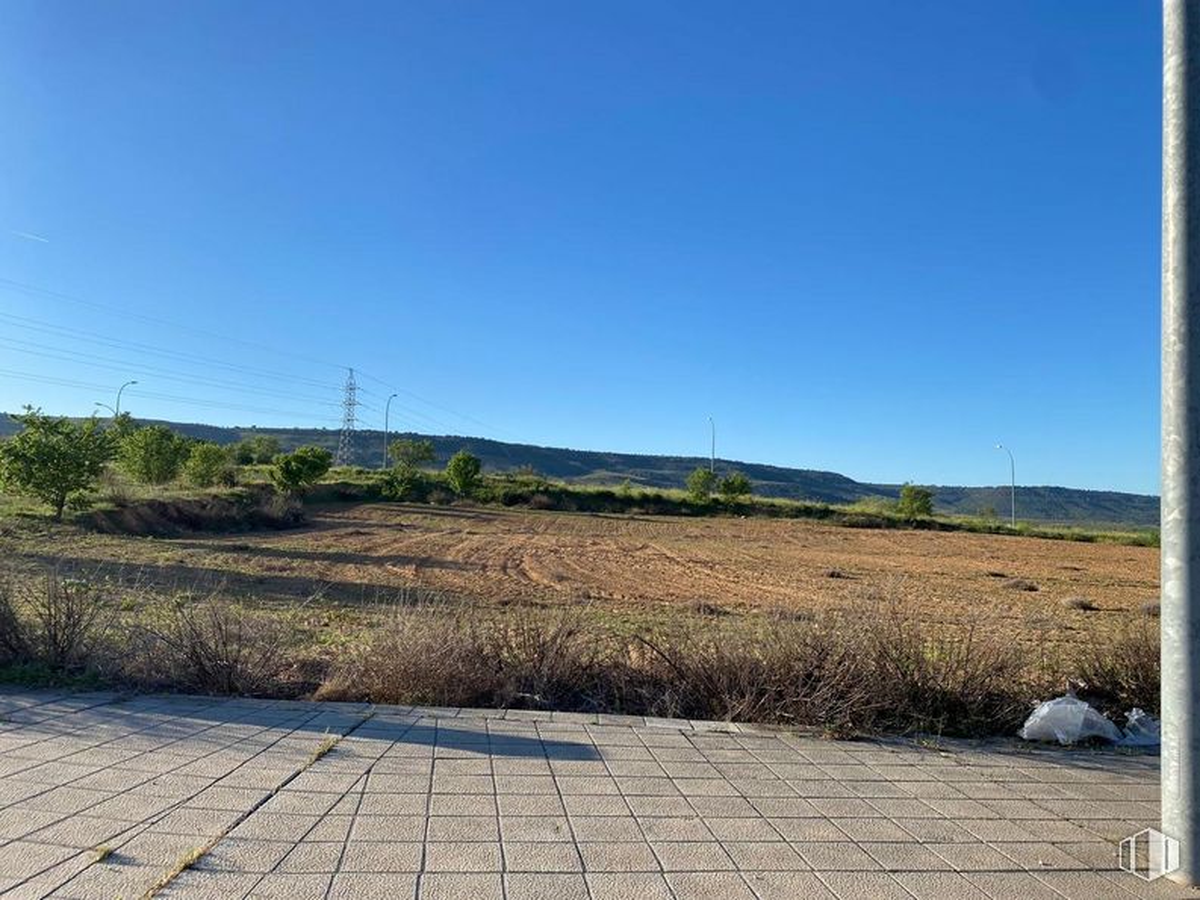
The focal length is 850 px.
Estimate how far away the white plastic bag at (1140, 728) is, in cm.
609.8
